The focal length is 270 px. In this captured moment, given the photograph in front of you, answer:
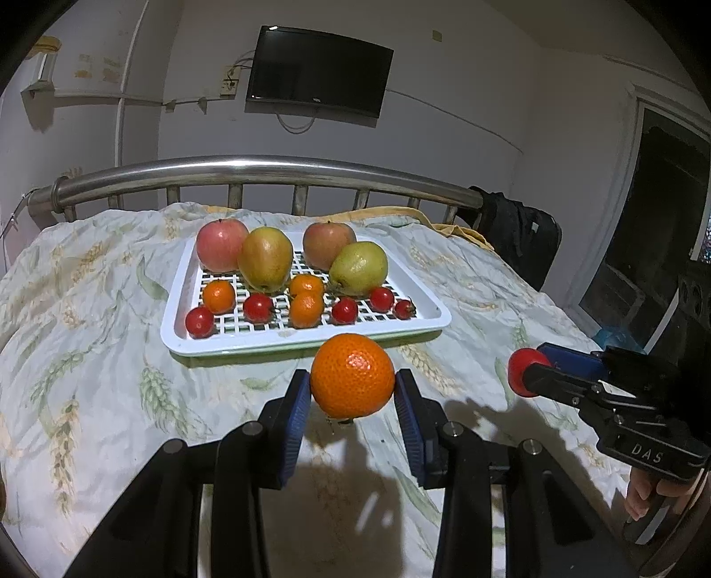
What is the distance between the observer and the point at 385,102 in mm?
1318

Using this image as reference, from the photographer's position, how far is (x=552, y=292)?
176.7 cm

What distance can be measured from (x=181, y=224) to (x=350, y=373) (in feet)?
1.484

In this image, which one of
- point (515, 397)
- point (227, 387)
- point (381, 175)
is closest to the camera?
point (227, 387)

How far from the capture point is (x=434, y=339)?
32.6cm

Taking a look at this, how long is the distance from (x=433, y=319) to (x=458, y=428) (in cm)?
23.6

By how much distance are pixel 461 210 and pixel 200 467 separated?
34.30 inches

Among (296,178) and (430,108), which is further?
(430,108)

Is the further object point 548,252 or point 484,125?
point 484,125

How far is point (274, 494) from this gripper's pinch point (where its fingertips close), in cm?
10.6

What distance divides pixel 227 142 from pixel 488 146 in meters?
1.858

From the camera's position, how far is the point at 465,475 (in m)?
0.057

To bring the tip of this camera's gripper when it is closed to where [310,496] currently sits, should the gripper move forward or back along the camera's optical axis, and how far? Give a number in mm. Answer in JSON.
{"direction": "forward", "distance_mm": 21}

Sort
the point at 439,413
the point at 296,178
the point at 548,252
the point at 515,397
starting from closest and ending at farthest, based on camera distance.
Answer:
1. the point at 439,413
2. the point at 515,397
3. the point at 296,178
4. the point at 548,252

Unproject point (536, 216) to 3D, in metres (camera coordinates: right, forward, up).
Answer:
(0.679, 0.799, 0.330)

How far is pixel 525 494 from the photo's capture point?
0.048m

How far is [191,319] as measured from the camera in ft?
0.738

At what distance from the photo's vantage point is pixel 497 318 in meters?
0.399

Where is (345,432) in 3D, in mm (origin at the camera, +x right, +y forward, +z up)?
(-5, 202, -100)

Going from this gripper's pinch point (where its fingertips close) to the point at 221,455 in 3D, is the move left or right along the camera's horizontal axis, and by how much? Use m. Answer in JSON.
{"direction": "left", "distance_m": 0.037}

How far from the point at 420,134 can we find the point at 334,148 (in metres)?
0.592

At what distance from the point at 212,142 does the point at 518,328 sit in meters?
1.604

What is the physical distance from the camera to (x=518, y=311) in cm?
41.2

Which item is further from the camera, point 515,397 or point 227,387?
point 515,397

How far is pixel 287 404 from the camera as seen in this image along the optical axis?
0.304 ft

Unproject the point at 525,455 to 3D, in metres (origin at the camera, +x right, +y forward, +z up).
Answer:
(0.052, 0.060, -0.044)

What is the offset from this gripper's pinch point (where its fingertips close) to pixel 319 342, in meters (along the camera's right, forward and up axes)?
(-0.028, 0.113, 0.002)
